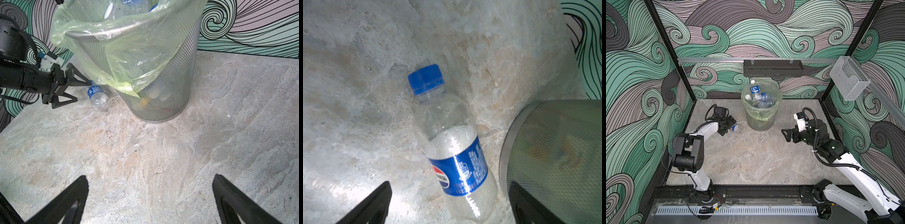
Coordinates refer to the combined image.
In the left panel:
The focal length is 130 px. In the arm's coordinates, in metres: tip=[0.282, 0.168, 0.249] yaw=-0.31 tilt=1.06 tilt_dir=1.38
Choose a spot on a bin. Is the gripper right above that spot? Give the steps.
Bin: at (169, 77)
Going straight down, the gripper lands at: (169, 193)
Offset right in the image ≈ 0.027 m
Offset up in the image ≈ 0.167 m
Image right, in the arm's axes = (cos(yaw), sin(yaw)) = (cos(-0.31), sin(-0.31)) = (0.952, -0.305)
Image up, in the arm's axes = (-sin(yaw), cos(yaw)) = (0.305, 0.952)
Move = offset right * image right + offset up * image up = 0.027 * (0.952, -0.305) + 0.167 * (0.305, 0.952) = (0.077, 0.151) m
Target = tip + move = (0.282, 0.168) + (0.077, 0.151) = (0.359, 0.319) m
Distance to move = sqrt(0.077^2 + 0.151^2) = 0.169 m
Lined up (within 0.02 m)? 0.169 >= 0.02, so no
